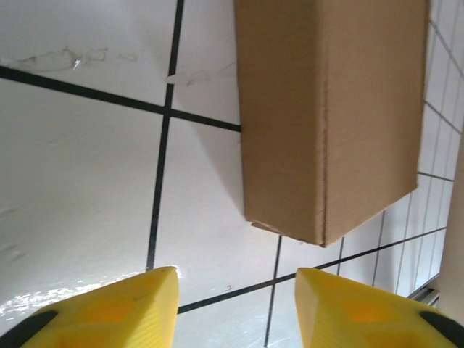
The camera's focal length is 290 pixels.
> In the gripper's own frame, what is the left/right and up/down move toward the cardboard seen at <330, 69>?
1: 0.041m right; 0.059m up
2: 0.041m right; 0.059m down
3: 0.041m left; 0.059m down
4: 0.041m left; 0.059m up
1
> Determine if the end effector, advanced 0.1m along its pointing direction, would still be short of the cardboard seen at <330, 69>.
1: No
2: Yes
1
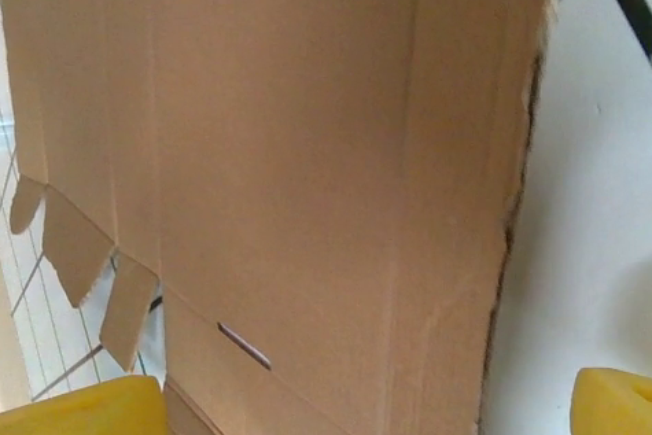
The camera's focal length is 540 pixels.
> In the gripper's own frame, what is the left/right and up/down move toward the cardboard seen at <273, 93>?
1: 0.028m left; 0.026m up
2: 0.028m right; 0.026m down
3: 0.028m right; 0.026m up
4: 0.028m left; 0.026m down
1
> Determine if the end effector, advanced 0.04m along its pointing direction, would still be short of the cardboard seen at <273, 93>.
1: Yes
2: No
1
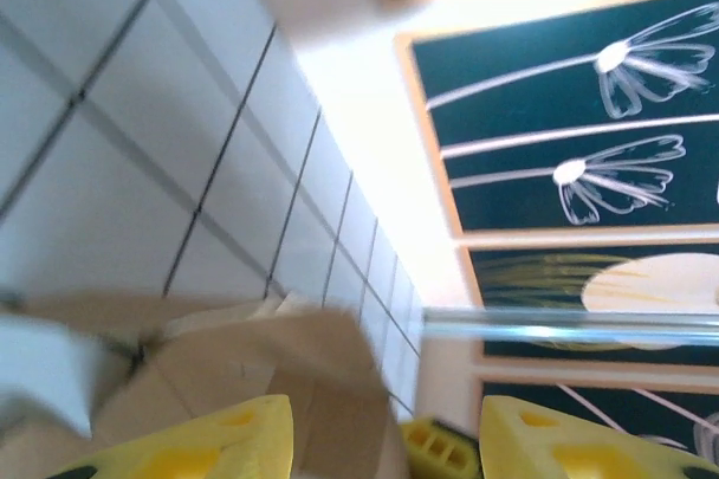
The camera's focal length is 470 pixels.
> In the gripper's own frame, what is the left/right and up/down move toward the cardboard seen at <345, 454>?
1: 0.014m left; 0.090m up
2: 0.014m left; 0.090m down
2
> Determine if the end effector, advanced 0.13m along its pointing direction, would still be short of the cardboard seen at <345, 454>.
1: No
2: Yes
1
